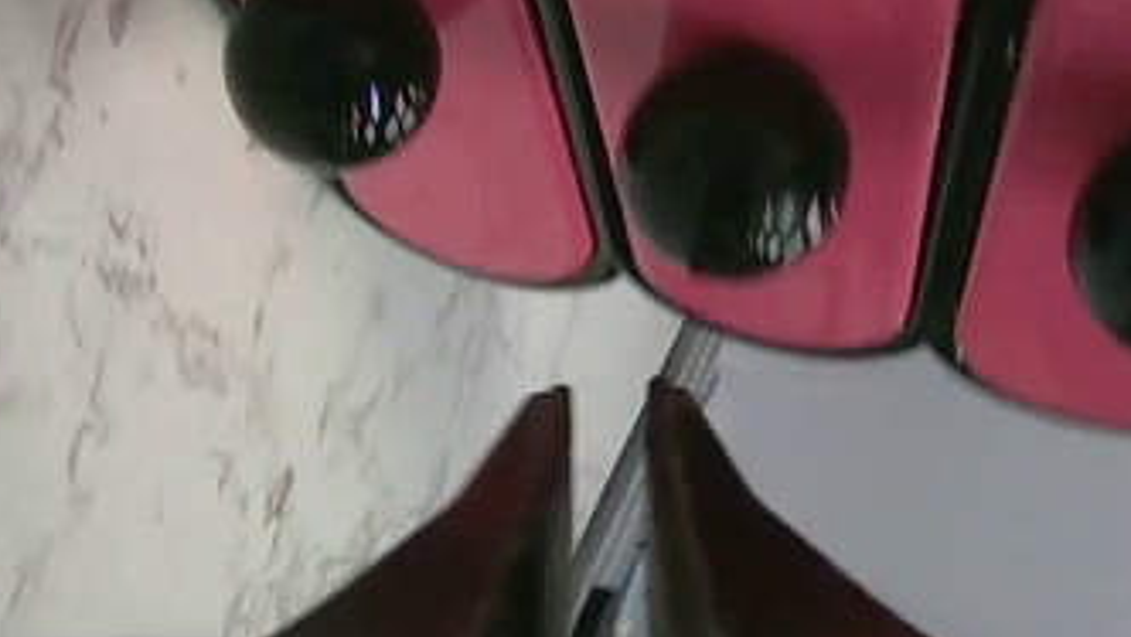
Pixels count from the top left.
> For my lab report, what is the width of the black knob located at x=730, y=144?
I'd say 0.030 m.
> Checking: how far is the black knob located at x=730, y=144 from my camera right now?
Estimated at 0.168 m.
